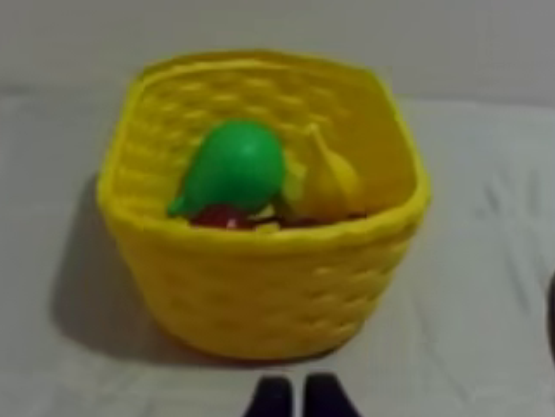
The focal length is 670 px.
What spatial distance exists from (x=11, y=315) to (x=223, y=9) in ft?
1.263

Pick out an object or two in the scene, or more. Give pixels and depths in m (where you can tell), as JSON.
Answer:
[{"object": "banana", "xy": [327, 177], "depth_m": 0.474}, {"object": "yellow basket", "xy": [255, 289], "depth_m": 0.347}, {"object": "small red fruit", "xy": [218, 217]}, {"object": "green pear", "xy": [234, 168], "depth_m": 0.467}]

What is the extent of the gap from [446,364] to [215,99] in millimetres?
266

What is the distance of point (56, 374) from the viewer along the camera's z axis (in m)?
0.386

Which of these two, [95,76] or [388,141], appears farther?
[95,76]

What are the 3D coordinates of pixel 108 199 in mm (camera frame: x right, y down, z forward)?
(-88, -5, 342)

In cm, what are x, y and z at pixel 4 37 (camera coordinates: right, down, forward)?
(-30.4, -19.2, 68.5)

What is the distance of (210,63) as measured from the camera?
509mm

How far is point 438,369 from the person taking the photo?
1.274 ft

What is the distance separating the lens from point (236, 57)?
0.512m

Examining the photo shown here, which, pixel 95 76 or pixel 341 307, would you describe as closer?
pixel 341 307

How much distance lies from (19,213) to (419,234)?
323 millimetres

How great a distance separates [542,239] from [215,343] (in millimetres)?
271

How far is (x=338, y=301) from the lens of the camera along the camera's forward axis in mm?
368

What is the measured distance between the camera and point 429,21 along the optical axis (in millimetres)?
658

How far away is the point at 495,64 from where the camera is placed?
0.680 metres

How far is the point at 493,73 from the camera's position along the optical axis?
0.685 meters
